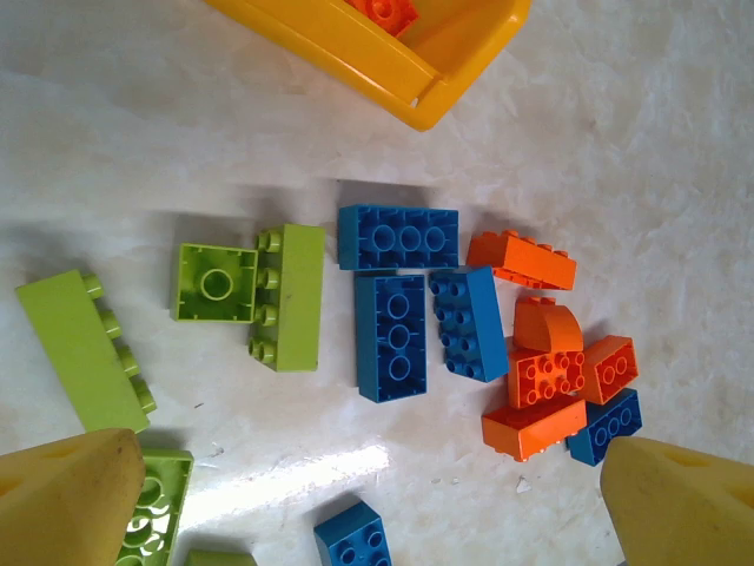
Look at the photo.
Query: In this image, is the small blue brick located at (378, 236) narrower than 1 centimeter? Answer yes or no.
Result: no
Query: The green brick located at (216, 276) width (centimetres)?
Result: 3.1
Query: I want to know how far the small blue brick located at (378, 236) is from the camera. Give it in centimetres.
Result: 23.8
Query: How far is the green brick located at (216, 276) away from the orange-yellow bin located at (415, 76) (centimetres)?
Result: 12.9
